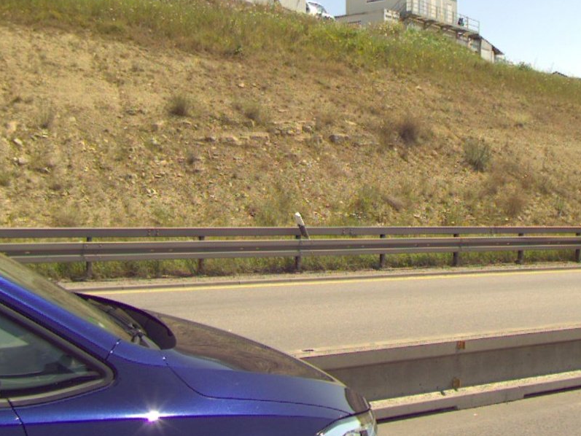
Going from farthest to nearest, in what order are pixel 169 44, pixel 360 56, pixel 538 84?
pixel 538 84 → pixel 360 56 → pixel 169 44

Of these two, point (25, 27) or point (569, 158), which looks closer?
point (25, 27)

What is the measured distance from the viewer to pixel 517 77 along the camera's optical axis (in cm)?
3379

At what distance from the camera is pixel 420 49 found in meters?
32.1

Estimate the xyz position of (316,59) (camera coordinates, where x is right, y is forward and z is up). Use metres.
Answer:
(1.01, 27.63, 5.91)

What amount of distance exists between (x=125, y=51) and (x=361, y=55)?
1027 cm

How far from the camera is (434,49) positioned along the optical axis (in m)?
32.6

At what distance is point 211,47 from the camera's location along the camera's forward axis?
84.5 ft

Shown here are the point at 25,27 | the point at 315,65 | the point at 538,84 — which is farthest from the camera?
the point at 538,84

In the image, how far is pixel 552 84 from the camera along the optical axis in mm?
34358

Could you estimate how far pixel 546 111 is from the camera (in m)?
31.6

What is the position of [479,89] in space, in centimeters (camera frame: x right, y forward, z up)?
(837, 3123, 547)

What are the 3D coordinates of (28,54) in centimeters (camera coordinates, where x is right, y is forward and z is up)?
(-769, 2140, 465)

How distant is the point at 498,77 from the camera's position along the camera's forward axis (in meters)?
32.8

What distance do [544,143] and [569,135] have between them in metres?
2.55

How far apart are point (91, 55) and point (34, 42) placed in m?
1.69

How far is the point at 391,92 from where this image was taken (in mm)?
27750

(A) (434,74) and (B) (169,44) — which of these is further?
(A) (434,74)

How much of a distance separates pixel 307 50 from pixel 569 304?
19.7 metres

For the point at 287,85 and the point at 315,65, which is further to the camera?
the point at 315,65

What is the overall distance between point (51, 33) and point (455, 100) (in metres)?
15.6

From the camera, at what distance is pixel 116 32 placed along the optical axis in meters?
24.5

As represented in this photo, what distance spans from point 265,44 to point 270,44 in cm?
19
